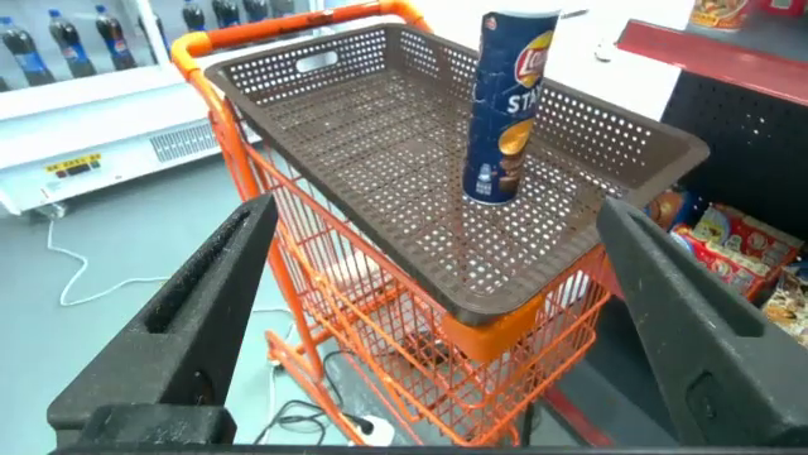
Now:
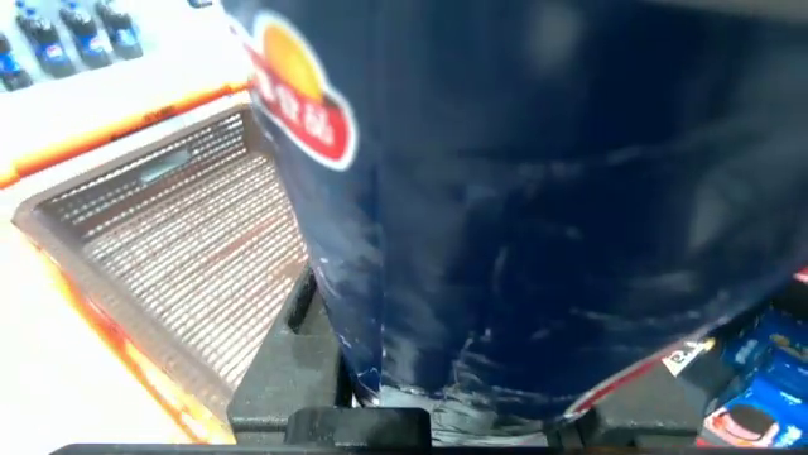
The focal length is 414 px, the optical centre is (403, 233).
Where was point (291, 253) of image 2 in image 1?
[415, 140]
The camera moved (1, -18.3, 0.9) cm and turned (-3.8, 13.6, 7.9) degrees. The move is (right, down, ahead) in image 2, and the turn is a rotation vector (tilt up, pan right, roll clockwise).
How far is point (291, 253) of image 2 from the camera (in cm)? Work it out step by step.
In image 1: (415, 140)
Lens distortion: small
With the camera's turn undone = (415, 140) rotated by (3.8, -13.6, -7.9) degrees = (299, 114)
Disparity in y = 114 - 253 = -139 px
Pixels from centre = 114 - 233 = -119 px
Depth = (focal length × move down - pixels from centre × move ahead) / disparity = (414 × (-18.3) - (-119) × 0.9) / (-139) = (-7576.2 - (-107.1)) / (-139) = -7469.1 / (-139) = 53.7 cm
